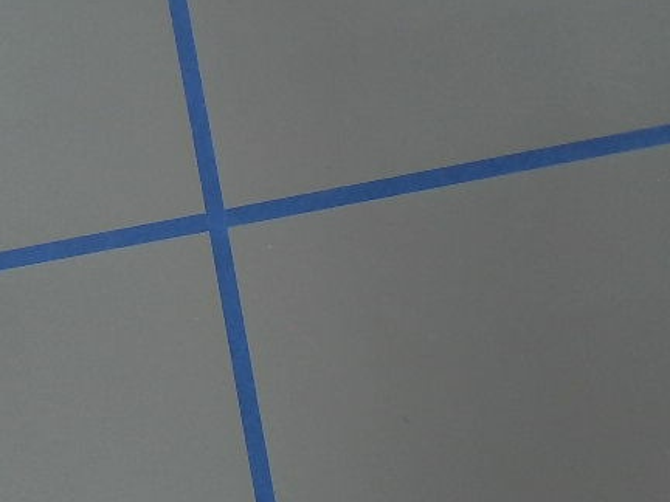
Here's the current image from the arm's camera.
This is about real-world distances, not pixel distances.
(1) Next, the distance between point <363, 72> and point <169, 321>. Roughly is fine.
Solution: The estimated distance from point <169, 321> to point <363, 72> is 17 cm.
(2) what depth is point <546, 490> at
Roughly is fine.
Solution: The range from the camera to point <546, 490> is 36 cm.
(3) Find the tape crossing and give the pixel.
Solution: <213, 219>
